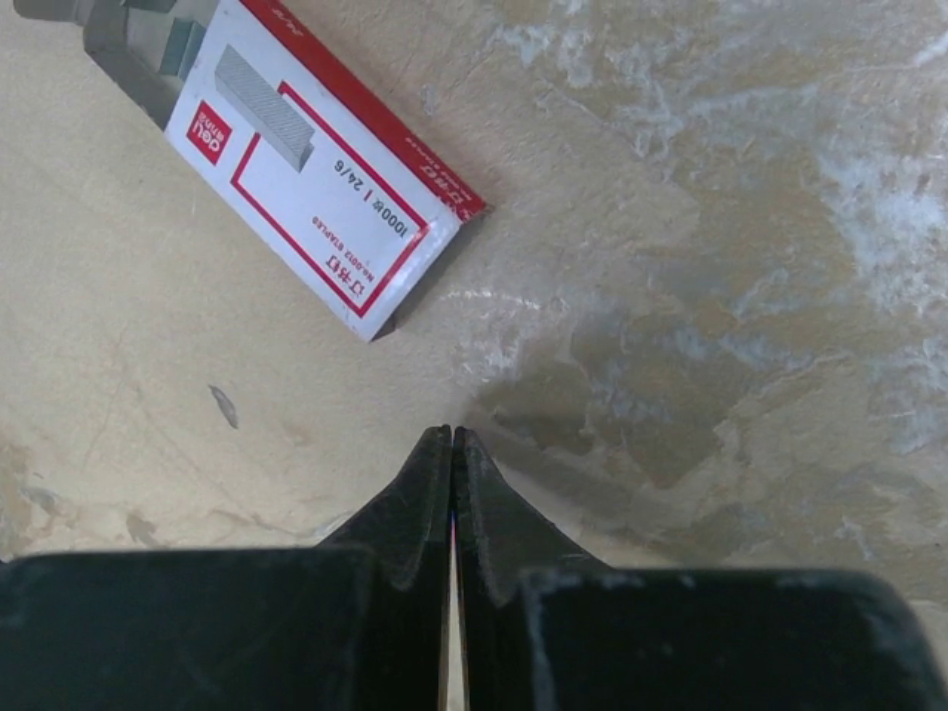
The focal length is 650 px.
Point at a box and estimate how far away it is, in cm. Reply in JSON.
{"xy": [319, 166], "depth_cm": 13.0}
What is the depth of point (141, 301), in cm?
18.9
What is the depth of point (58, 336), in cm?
21.2
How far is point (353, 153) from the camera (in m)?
0.126
